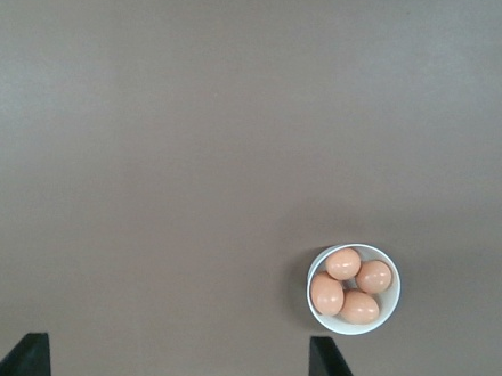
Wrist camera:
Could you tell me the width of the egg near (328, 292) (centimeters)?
3.9
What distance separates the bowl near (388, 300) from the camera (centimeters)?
56.0
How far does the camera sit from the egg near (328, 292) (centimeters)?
55.1
